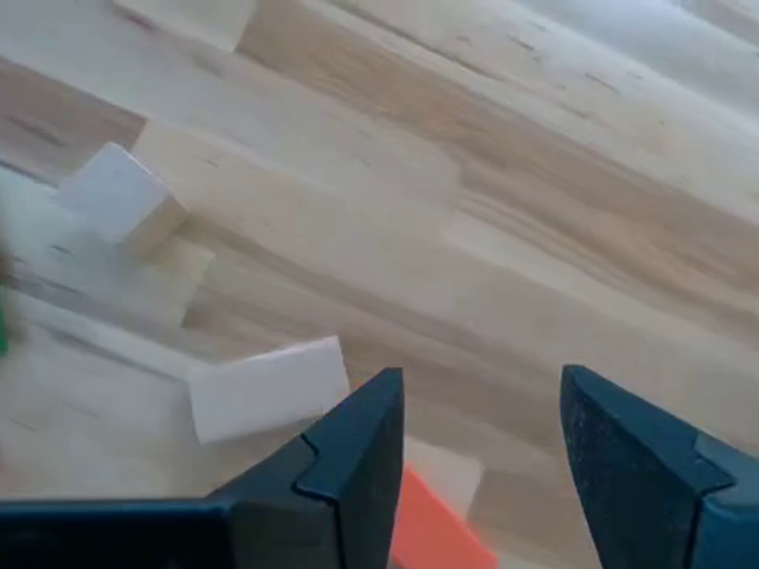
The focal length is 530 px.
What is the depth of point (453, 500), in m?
0.236
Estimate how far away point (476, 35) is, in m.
0.272
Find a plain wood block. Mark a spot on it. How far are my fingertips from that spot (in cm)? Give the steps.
Where the fingertips would meet: pixel (489, 388), depth ≈ 10.9 cm
Plain wood block: pixel (261, 392), depth ≈ 21.5 cm
Ahead = object depth - fingertip depth = 21.5 - 10.9 = 10.6 cm
Right of the fingertips ≈ -8.2 cm
Down from the fingertips ≈ 2.0 cm
Total distance = √(ahead² + right² + down²) = √(10.6² + (-8.2)² + 2.0²) = 13.5 cm
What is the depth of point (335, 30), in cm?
25.7
